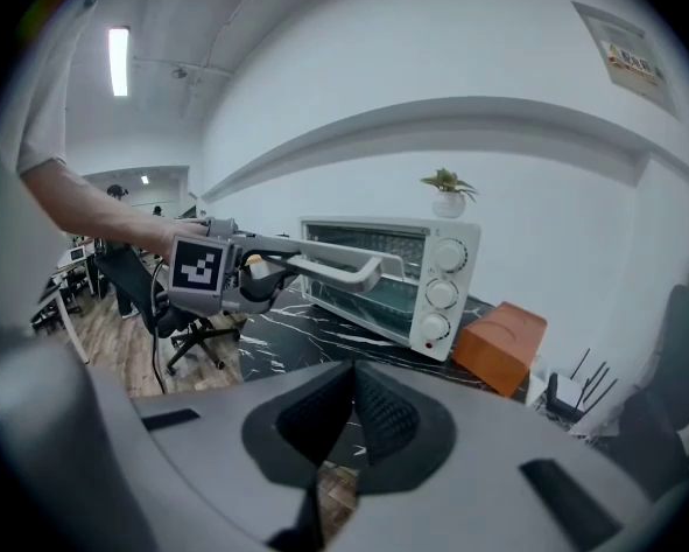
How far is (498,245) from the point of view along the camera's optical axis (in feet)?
1.84

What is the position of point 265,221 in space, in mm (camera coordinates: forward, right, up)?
(1566, -757, 517)

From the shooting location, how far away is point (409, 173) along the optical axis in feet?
2.36

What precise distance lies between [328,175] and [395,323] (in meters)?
1.00

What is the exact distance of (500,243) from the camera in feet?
1.82

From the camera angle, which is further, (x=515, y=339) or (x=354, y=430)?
(x=515, y=339)

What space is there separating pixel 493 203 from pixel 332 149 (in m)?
0.92

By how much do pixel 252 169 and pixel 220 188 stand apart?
3.799ft

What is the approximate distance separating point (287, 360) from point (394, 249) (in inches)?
11.85

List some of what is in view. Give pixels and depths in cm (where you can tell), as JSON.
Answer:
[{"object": "handle", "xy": [332, 260]}, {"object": "oven", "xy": [414, 278], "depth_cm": 29.4}]

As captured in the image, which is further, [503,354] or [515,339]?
[515,339]

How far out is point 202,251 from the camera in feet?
0.48

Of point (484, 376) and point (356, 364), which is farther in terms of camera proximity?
point (484, 376)

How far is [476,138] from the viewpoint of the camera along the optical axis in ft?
1.63

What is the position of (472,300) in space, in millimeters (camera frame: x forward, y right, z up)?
(519, 445, -87)

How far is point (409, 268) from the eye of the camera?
297 mm

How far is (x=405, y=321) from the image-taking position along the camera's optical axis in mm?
328

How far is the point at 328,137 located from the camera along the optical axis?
89.6cm
